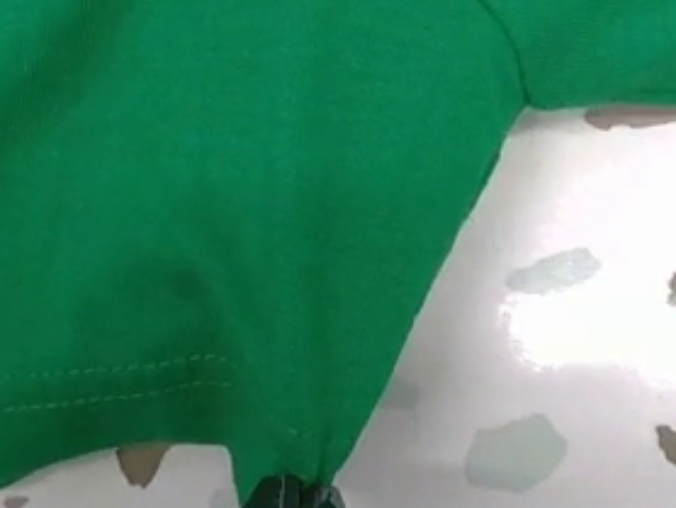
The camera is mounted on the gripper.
> what depth is the surface at (117,144) at
I need it in cm. Digits only.
17.5
> What's the depth to the surface at (373,314), in cm? Digits only.
17.1
> Work out how far the surface at (599,324) is from the camera's viewpoint. I need it in cm. Digits only.
17.2
> What distance is the surface at (186,334) from the camera at, in cm? Digits only.
17.8
> Give the depth of the surface at (144,69) relative to the camera. I need it in cm. Digits only.
17.4
> For this image, determine the depth of the surface at (314,288). I need it in cm. Digits only.
17.0
